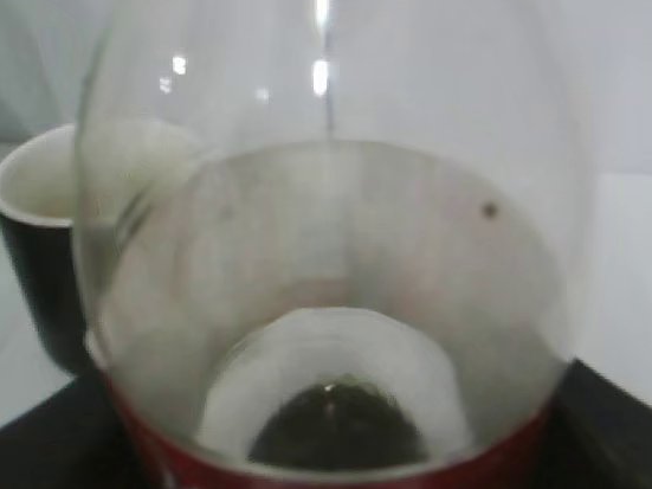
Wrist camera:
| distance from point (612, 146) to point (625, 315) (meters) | 0.132 |
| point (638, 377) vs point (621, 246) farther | point (621, 246) |
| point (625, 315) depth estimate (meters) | 0.253 |
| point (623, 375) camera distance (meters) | 0.230 |
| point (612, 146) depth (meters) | 0.341 |
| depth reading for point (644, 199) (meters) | 0.318 |
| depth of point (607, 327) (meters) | 0.249 |
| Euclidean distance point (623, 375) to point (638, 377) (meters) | 0.006 |
